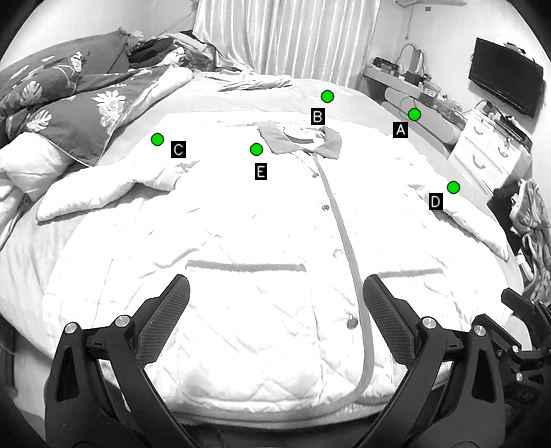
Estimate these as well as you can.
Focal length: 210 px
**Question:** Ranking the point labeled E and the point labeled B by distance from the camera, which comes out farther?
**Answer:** the point labeled B

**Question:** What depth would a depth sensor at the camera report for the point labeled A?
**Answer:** 151.7 cm

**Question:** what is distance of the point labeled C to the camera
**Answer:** 53.9 cm

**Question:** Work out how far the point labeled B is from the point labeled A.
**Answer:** 113.2 cm

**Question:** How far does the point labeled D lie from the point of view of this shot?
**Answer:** 54.6 cm

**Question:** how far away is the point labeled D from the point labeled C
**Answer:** 99.4 cm

